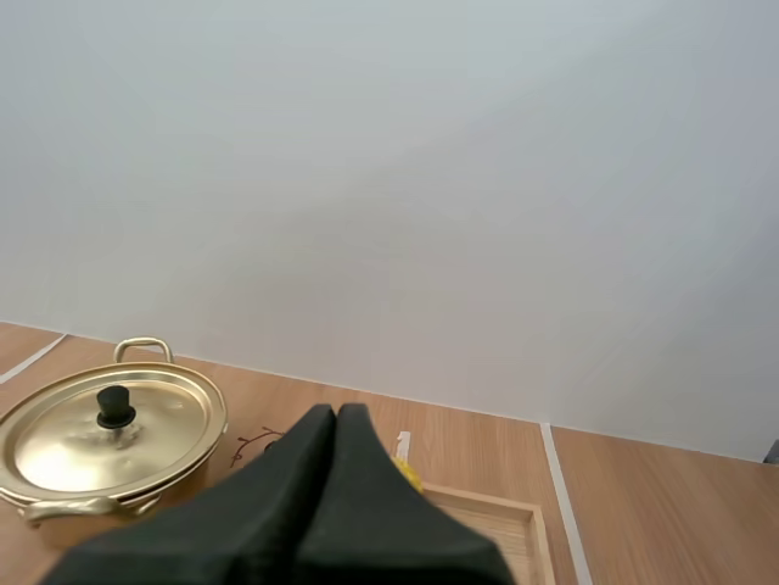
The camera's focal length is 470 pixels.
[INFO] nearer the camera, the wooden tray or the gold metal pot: The gold metal pot
